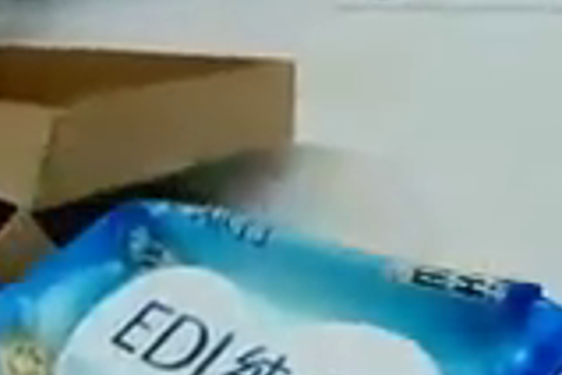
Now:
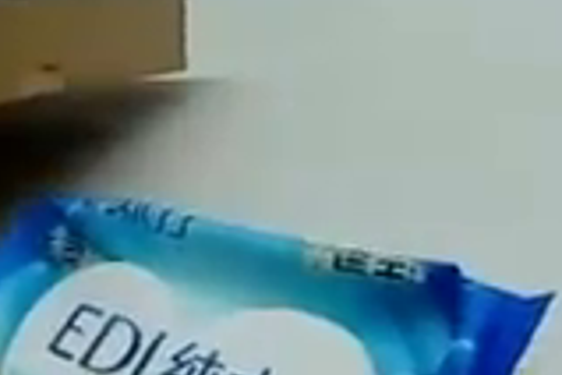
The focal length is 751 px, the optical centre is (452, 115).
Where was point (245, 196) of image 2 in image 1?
hidden
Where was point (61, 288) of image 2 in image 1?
moved
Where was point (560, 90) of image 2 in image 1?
out of view
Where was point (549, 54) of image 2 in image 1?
out of view
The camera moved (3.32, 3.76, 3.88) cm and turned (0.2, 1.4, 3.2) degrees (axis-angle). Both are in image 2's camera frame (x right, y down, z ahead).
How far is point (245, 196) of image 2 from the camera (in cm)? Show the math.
In image 1: hidden, so can't triangulate
Estimated depth ≈ 26.1 cm
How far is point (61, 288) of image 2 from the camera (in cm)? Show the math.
In image 1: it moved, so can't triangulate
Estimated depth ≈ 18.9 cm
